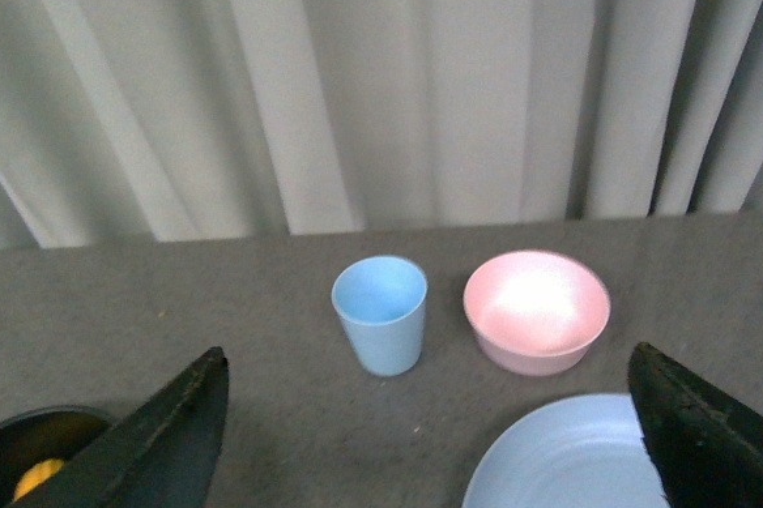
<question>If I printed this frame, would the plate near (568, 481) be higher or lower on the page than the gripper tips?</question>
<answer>Lower.</answer>
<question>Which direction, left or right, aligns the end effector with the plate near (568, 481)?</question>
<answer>Right.</answer>
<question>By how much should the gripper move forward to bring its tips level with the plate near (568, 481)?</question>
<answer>Approximately 14.9 cm.</answer>
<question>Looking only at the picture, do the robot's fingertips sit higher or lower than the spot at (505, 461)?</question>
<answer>Higher.</answer>
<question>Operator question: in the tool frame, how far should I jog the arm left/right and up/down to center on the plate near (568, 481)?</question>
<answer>11.8 cm right / 24.9 cm down.</answer>
